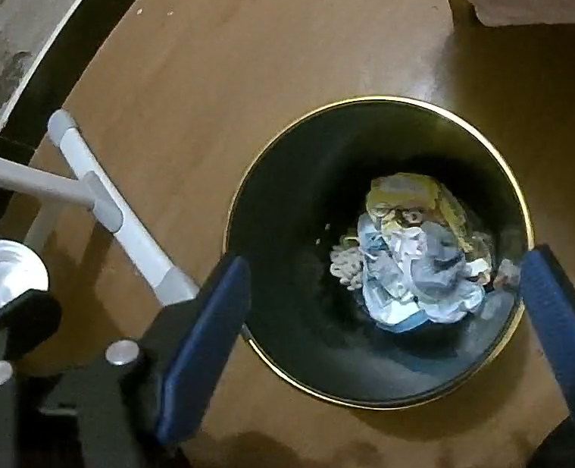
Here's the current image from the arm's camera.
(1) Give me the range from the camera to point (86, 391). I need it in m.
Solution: 0.079 m or so.
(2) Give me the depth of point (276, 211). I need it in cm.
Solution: 43.3 cm, roughly.
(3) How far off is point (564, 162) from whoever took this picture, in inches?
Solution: The depth is 19.1 in.
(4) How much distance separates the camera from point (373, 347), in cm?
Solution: It's about 51.4 cm away.
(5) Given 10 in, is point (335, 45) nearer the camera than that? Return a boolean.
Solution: false
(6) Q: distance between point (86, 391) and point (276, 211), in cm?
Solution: It comes to 35.9 cm.
